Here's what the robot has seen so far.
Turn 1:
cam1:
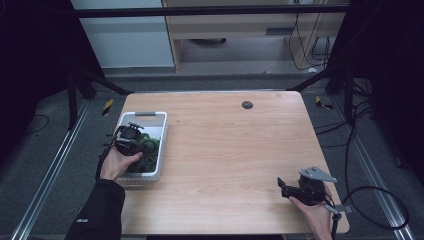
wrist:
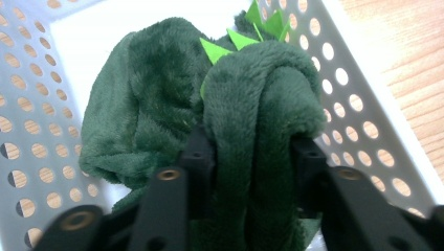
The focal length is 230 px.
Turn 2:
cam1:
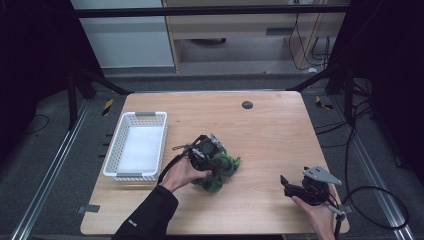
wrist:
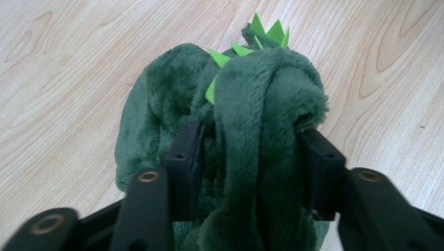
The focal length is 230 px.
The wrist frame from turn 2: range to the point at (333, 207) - 7.7 centimeters.
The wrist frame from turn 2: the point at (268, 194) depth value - 8.4 centimeters.
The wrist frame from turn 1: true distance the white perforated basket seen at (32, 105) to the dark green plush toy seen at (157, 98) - 8.1 centimeters.
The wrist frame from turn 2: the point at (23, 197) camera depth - 17.9 centimeters.
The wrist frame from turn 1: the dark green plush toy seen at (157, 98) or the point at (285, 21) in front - The dark green plush toy seen at (157, 98).
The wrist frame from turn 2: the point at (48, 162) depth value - 18.3 centimeters.
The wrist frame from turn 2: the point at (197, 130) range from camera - 9.6 centimeters.
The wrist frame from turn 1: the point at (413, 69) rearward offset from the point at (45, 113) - 3.1 centimeters.
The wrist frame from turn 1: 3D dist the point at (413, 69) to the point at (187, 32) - 17.0 centimeters.
